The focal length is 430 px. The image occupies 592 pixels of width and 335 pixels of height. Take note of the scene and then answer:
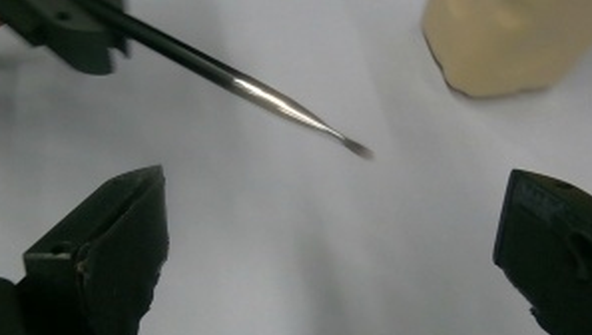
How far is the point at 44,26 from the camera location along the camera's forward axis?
12.5 cm

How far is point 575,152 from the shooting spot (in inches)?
10.81

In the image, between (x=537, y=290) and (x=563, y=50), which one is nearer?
(x=537, y=290)

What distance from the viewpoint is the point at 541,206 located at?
8.0 cm

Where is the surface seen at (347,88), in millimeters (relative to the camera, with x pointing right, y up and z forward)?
(34, 52, 290)

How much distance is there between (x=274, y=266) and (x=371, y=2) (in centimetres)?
21.0

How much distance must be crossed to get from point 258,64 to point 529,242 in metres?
0.240

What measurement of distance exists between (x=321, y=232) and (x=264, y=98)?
14.7 cm

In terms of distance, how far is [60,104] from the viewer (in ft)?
0.914

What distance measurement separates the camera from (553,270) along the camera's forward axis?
0.077m

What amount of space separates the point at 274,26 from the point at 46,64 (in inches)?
6.24

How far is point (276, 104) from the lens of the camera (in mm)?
111

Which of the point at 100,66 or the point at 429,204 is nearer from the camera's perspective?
the point at 100,66

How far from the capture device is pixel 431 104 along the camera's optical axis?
28.7cm

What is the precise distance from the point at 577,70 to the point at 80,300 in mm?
342

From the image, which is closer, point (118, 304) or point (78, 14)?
point (118, 304)

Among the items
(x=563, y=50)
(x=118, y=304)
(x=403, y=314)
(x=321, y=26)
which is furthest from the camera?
(x=321, y=26)

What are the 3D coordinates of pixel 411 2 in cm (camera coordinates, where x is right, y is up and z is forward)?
(8.7, 12.3, 32.7)

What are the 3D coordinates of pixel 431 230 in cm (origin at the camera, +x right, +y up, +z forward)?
(7.7, -3.6, 24.9)

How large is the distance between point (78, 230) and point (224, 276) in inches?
6.88

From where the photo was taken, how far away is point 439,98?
289 mm

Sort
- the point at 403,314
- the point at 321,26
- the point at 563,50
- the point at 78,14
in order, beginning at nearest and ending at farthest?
the point at 78,14
the point at 403,314
the point at 563,50
the point at 321,26

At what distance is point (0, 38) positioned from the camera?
0.301 metres
